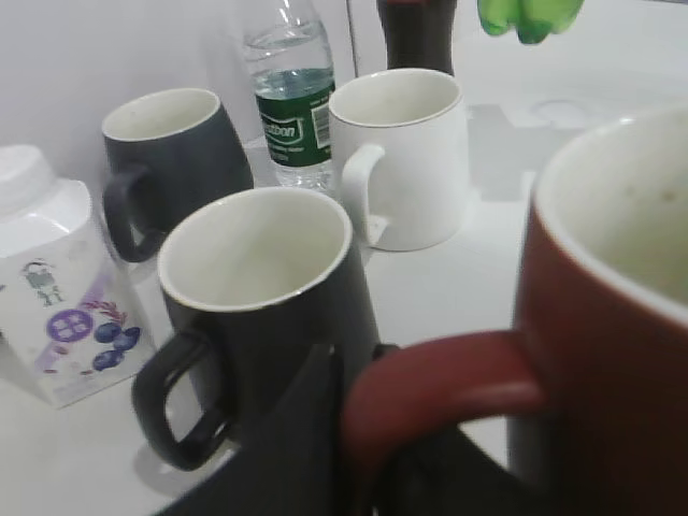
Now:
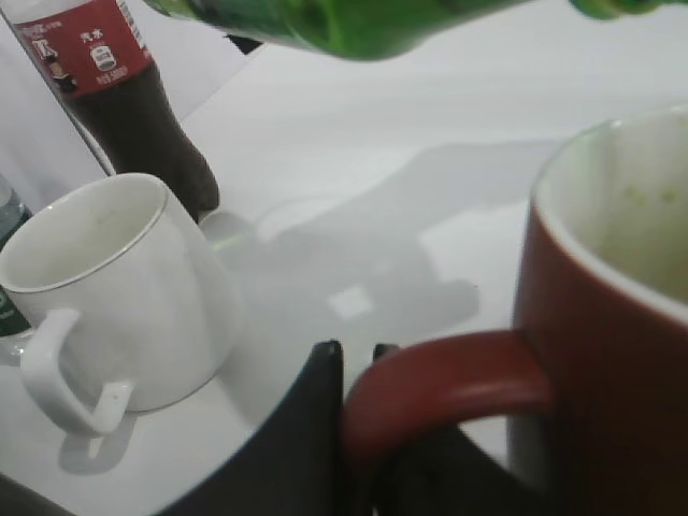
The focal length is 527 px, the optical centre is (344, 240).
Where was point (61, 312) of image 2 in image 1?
[373, 147]
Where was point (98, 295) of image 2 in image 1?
[400, 144]
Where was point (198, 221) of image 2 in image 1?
hidden
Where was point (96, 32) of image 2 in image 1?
out of view
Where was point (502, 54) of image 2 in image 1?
out of view
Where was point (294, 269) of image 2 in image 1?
[516, 191]
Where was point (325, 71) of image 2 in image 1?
[568, 45]
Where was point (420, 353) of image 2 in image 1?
on the gripper
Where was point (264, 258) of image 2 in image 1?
[490, 177]
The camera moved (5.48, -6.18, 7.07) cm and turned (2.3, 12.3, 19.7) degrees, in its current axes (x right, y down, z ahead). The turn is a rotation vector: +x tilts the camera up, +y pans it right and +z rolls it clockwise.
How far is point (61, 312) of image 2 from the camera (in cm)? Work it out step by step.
Match in image 1: (373, 147)
Lens distortion: small
Without the rotation = (373, 147) rotated by (-2.3, -12.3, -19.7) degrees = (231, 182)
Disparity in x = 231 - 61 = 170 px
Pixels from centre = 231 - 344 = -113 px
Depth = (focal length * move right - pixels from centre * move ahead) / disparity = (527 * 5.48 - (-113) * 7.07) / 170 = (2887.96 - (-798.91)) / 170 = 3686.87 / 170 = 21.7 cm
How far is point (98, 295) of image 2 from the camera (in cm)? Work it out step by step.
Match in image 1: (400, 144)
Lens distortion: small
Without the rotation = (400, 144) rotated by (-2.3, -12.3, -19.7) degrees = (256, 171)
Disparity in x = 256 - 98 = 158 px
Pixels from centre = 256 - 344 = -88 px
Depth = (focal length * move right - pixels from centre * move ahead) / disparity = (527 * 5.48 - (-88) * 7.07) / 158 = (2887.96 - (-622.16)) / 158 = 3510.12 / 158 = 22.2 cm
